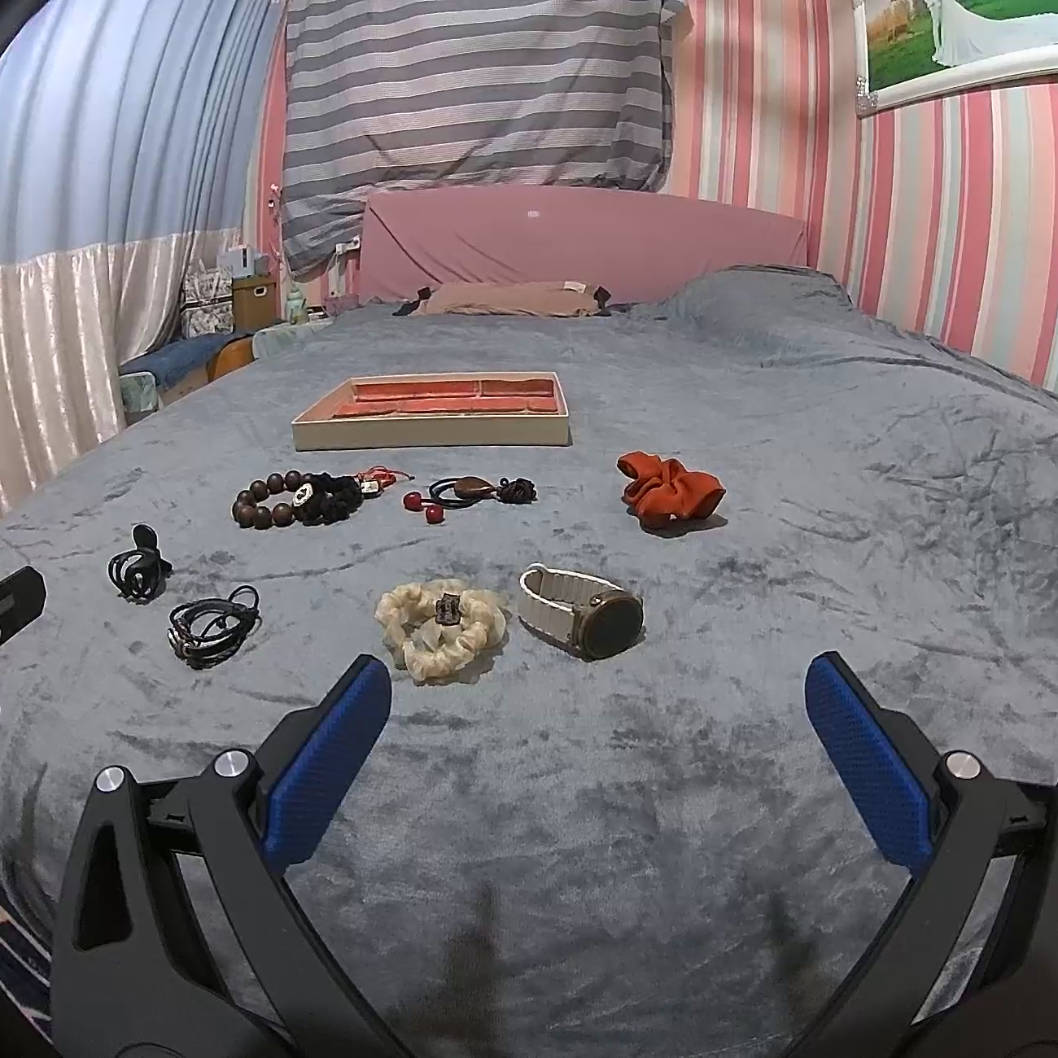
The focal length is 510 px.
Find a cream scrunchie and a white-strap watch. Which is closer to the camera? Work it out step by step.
Cream scrunchie: at (432, 652), depth ~ 25.3 cm
White-strap watch: at (591, 615), depth ~ 27.9 cm
Depths: 25.3 < 27.9
Closer: cream scrunchie
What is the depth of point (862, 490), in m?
0.49
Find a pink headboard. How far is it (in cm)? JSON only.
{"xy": [640, 244], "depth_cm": 192.2}
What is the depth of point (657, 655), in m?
0.29
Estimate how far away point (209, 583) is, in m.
0.30
